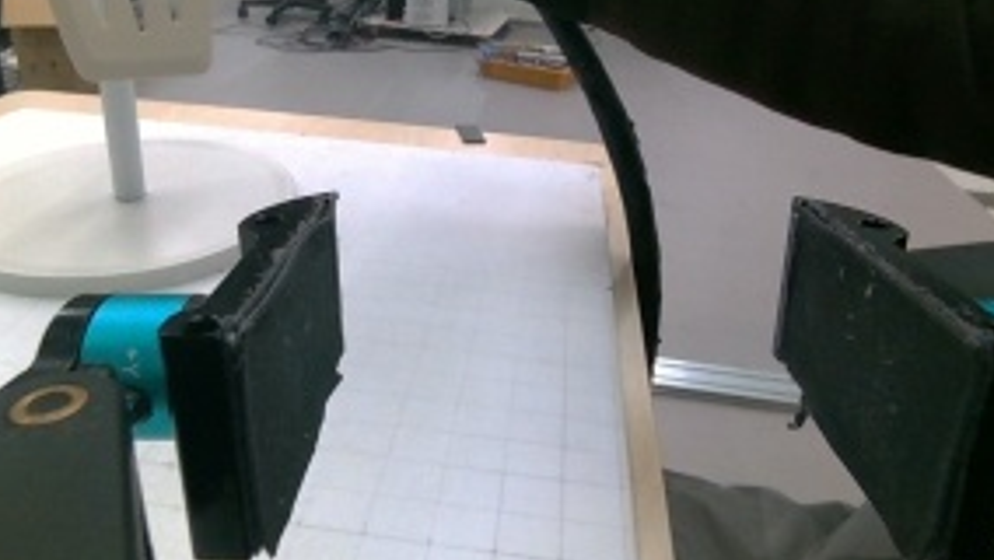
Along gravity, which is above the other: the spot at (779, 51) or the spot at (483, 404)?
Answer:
The spot at (779, 51)
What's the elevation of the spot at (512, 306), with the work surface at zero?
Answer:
0.0 centimetres
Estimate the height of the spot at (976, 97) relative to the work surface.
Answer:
14.4 centimetres
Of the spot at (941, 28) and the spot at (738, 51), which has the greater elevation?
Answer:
The spot at (941, 28)
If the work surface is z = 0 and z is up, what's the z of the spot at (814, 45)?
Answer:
15.7 centimetres
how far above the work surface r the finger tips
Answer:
17.0 centimetres
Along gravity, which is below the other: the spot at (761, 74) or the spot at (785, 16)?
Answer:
The spot at (761, 74)
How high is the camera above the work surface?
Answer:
22.4 centimetres
